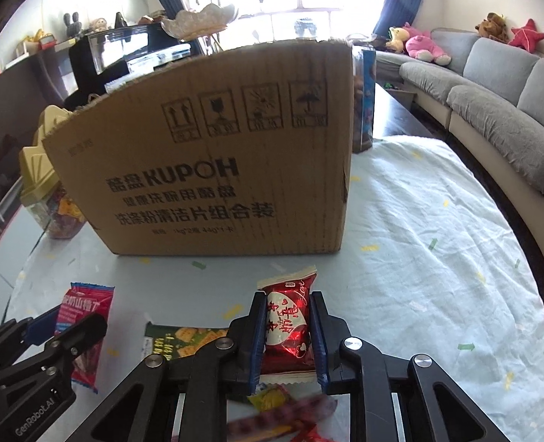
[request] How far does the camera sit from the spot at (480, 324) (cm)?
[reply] about 11.1 cm
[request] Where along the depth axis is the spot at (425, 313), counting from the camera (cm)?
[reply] about 13.2 cm
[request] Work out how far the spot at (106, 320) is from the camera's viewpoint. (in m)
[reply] about 0.123 m
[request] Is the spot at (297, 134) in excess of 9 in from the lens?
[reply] no
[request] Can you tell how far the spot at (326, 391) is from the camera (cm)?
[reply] about 5.8 cm
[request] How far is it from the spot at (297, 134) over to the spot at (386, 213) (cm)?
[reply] about 13.9 cm
